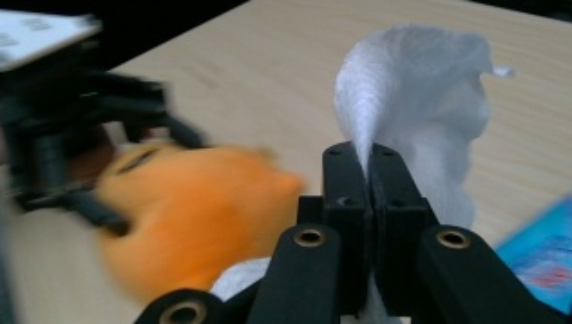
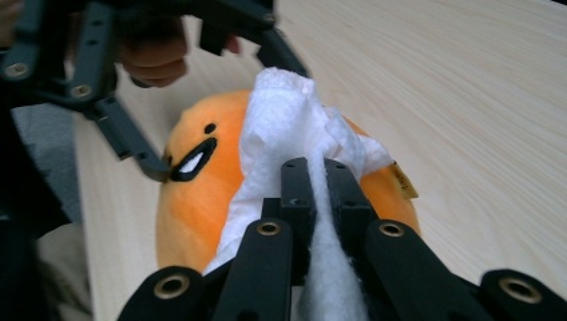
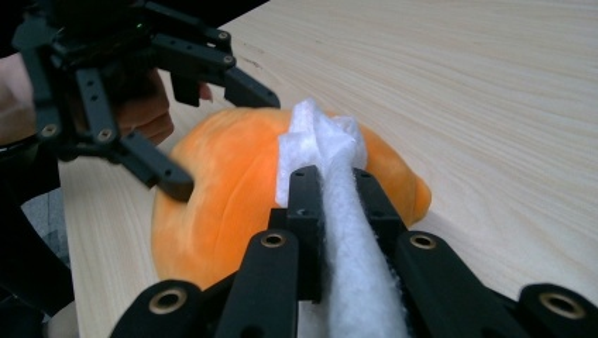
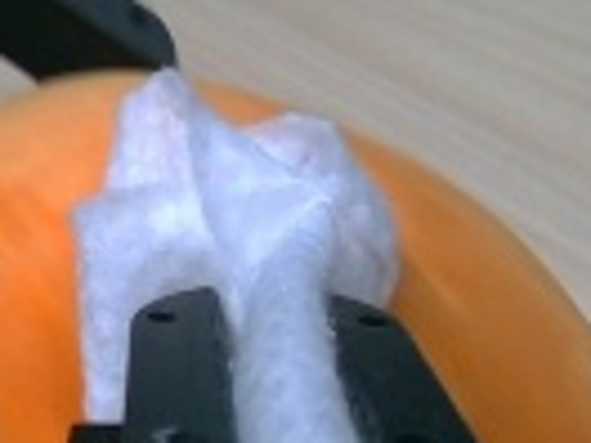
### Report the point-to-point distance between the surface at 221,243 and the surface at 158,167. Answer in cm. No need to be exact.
2 cm

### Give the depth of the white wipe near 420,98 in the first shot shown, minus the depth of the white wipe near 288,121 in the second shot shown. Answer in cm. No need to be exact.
3 cm

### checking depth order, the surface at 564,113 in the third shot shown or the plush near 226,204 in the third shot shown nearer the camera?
the plush near 226,204 in the third shot shown

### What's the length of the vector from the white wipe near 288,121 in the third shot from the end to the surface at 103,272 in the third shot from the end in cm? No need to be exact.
17 cm

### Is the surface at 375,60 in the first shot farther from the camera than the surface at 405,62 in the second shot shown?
no

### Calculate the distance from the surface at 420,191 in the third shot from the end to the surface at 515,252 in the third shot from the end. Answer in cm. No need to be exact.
7 cm

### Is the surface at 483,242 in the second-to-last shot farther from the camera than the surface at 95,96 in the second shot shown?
yes

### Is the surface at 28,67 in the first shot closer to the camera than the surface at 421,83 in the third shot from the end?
yes

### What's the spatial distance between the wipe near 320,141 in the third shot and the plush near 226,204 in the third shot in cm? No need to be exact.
4 cm

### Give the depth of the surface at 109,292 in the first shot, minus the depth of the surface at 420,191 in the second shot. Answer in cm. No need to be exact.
10 cm

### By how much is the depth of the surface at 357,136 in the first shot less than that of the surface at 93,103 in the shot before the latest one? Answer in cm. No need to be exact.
4 cm

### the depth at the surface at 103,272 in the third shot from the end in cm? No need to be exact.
19 cm

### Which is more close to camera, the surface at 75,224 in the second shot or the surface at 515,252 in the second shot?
the surface at 515,252 in the second shot

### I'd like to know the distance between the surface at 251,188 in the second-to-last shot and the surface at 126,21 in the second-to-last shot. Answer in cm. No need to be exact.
15 cm

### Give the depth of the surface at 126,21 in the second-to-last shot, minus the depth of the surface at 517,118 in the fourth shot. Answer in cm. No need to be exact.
-15 cm

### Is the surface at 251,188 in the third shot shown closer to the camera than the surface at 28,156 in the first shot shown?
yes

